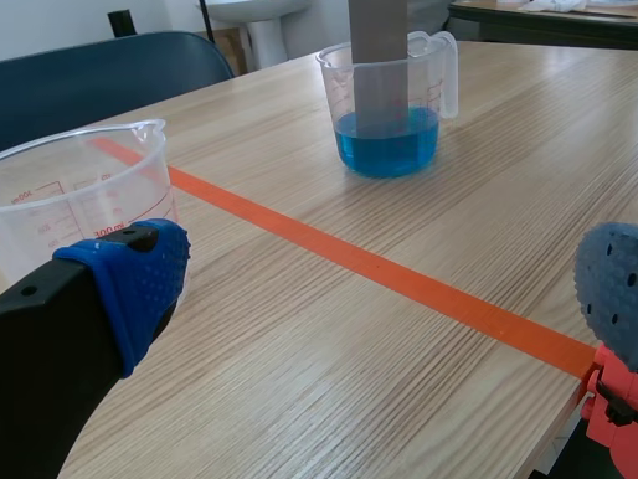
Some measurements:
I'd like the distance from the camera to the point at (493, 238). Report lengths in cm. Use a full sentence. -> Seen from the camera, the point at (493, 238) lies at a depth of 28 cm.
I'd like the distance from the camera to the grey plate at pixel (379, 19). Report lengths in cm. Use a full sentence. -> Seen from the camera, the grey plate at pixel (379, 19) lies at a depth of 33 cm.
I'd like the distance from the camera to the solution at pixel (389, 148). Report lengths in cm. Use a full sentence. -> Seen from the camera, the solution at pixel (389, 148) lies at a depth of 35 cm.
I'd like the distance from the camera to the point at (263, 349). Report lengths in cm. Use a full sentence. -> Seen from the camera, the point at (263, 349) lies at a depth of 22 cm.
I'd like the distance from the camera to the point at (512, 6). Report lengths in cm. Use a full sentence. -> Seen from the camera, the point at (512, 6) lies at a depth of 117 cm.
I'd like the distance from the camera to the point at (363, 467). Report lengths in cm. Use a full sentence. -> Seen from the camera, the point at (363, 467) lies at a depth of 16 cm.
